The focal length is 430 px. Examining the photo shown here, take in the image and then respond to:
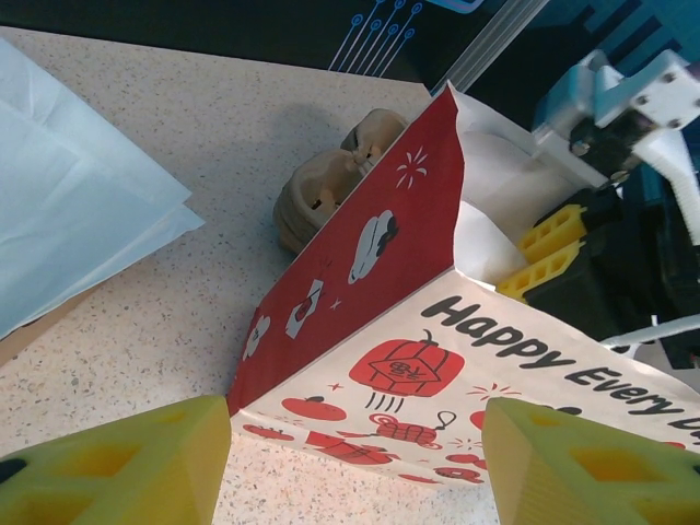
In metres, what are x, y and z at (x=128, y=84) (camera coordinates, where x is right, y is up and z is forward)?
(-0.229, 0.183, 0.436)

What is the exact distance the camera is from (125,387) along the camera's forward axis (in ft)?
0.99

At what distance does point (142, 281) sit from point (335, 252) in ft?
0.62

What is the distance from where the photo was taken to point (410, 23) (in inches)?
25.19

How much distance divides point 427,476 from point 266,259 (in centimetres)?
24.0

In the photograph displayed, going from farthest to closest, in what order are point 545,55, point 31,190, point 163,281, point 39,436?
point 545,55 > point 163,281 > point 31,190 > point 39,436

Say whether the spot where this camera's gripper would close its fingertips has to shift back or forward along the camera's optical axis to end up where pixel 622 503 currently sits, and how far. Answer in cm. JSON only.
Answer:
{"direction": "back", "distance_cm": 3.8}

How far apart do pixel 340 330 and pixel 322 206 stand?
0.24 m

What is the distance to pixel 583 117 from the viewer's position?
15.8 cm

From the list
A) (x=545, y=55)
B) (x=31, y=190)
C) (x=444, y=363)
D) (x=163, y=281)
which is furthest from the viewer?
(x=545, y=55)

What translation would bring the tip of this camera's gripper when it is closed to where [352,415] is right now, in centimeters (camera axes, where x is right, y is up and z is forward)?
(0.0, -5.5, 15.6)

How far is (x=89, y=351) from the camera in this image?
0.986 ft

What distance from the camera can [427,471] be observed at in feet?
1.10

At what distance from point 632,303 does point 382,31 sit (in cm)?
57.4

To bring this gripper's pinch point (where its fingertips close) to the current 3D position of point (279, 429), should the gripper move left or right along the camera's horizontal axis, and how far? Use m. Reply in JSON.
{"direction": "left", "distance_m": 0.050}

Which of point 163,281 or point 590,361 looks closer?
point 590,361

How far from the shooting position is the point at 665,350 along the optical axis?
0.18m

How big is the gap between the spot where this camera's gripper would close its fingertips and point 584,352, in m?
0.11

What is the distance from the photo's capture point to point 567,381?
0.587 ft

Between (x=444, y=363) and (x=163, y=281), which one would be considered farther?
(x=163, y=281)

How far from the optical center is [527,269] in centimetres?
22.3

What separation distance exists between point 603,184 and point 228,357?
293 millimetres

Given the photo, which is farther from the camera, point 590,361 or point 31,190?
point 31,190

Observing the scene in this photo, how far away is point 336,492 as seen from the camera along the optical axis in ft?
1.12

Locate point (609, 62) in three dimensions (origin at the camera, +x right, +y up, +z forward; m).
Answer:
(0.387, 0.296, 0.627)

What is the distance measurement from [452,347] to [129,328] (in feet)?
0.85

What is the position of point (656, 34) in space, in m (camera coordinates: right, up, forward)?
(0.422, 0.313, 0.580)
